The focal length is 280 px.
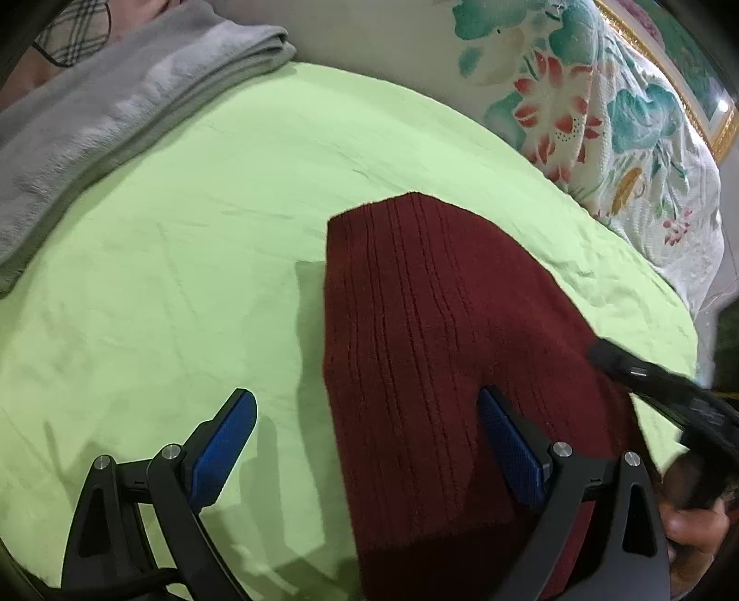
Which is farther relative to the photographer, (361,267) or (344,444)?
(361,267)

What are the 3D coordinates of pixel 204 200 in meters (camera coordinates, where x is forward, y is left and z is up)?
(0.174, 0.115, 0.079)

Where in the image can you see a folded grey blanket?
(116, 116)

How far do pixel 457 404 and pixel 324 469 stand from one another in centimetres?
7.3

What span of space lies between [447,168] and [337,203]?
0.479 feet

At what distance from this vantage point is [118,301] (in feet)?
0.404

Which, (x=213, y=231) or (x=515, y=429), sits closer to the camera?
(x=515, y=429)

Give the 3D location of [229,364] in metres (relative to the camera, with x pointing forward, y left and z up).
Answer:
(0.133, 0.068, -0.028)

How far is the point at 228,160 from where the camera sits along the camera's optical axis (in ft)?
0.648

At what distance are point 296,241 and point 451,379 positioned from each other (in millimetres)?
133

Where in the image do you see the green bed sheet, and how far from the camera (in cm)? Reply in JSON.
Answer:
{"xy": [185, 231], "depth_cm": 15.9}

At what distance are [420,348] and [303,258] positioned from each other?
0.343ft

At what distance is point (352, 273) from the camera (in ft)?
0.434

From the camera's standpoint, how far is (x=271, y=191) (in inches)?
7.66

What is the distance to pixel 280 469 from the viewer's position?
0.116 metres

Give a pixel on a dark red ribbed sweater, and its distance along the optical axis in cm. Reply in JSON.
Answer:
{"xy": [416, 301], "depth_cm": 11.3}

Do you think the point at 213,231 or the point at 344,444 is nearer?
the point at 344,444

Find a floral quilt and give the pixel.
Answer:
(601, 116)

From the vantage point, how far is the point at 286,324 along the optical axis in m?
0.154

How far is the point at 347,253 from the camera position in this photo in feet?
0.462

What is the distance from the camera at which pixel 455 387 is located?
0.099 metres
